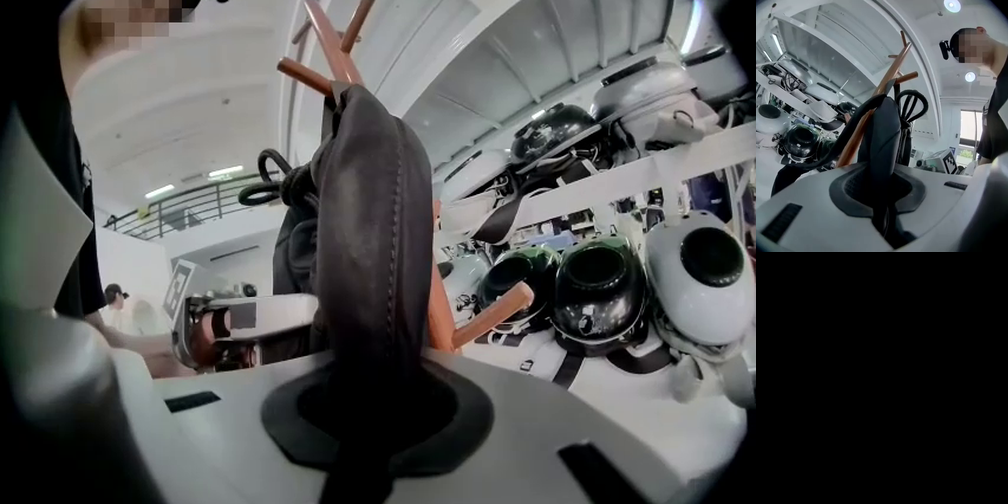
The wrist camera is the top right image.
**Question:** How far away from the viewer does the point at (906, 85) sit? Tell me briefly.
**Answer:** 143cm, roughly.

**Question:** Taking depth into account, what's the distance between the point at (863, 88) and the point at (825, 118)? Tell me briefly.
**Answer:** Somewhere around 52cm.

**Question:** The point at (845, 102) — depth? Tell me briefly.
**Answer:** Around 63cm.

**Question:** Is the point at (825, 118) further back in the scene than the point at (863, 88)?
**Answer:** no

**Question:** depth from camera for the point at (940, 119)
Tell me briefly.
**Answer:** I'd estimate 235cm.

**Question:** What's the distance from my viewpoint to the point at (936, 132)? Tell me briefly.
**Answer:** It's about 276cm away.

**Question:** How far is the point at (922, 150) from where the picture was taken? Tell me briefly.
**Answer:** 369cm or so.

